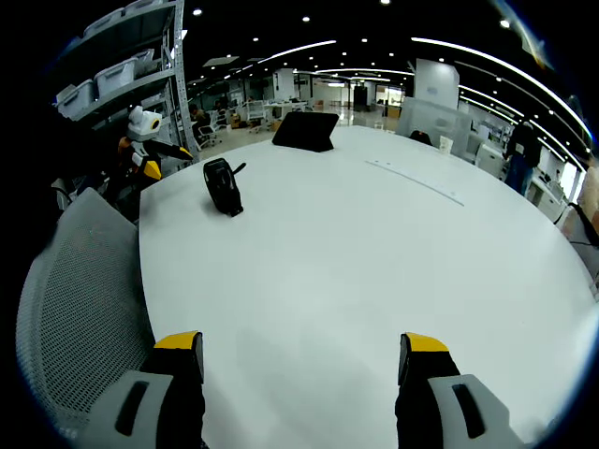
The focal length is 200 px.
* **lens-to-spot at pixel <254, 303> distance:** 0.20 m.
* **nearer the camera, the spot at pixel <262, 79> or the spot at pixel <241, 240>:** The spot at pixel <241, 240>.
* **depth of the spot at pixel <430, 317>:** 0.17 m.
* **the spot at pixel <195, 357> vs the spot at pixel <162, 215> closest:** The spot at pixel <195, 357>.
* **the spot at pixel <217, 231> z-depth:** 0.29 m.
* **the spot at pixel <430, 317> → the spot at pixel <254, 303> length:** 0.19 m.
